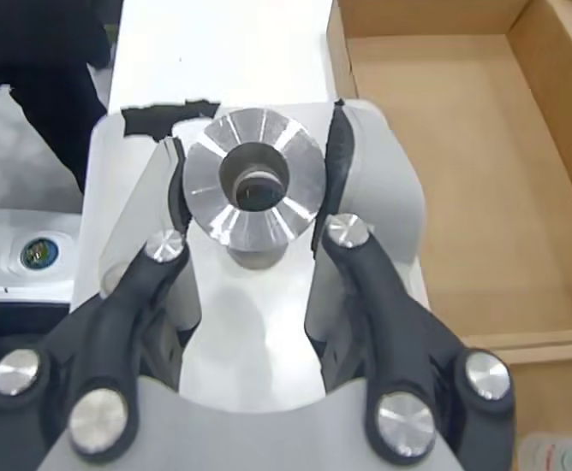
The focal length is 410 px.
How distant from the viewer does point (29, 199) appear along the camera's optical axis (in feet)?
2.98

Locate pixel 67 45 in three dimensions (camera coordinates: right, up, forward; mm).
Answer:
(-283, 237, 470)

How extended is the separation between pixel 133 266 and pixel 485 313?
31.0 centimetres

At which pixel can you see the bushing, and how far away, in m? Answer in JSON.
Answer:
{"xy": [217, 189], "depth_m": 0.106}

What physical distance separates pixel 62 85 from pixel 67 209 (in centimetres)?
44.8

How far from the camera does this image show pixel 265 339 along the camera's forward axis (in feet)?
1.06

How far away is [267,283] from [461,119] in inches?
9.43

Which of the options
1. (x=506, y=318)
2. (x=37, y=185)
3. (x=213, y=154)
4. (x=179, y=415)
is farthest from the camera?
(x=37, y=185)

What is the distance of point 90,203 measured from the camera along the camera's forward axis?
24.5 cm

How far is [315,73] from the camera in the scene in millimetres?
395

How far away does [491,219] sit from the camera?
35.4cm

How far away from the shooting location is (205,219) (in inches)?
4.19

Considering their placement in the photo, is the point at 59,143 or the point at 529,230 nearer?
the point at 529,230

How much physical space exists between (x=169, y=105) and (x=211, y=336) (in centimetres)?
17.1

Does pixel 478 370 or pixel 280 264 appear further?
pixel 280 264

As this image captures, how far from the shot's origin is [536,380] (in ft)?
1.05

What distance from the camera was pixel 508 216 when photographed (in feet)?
1.17

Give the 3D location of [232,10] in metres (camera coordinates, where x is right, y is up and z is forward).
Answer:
(-0.063, 0.249, 0.415)
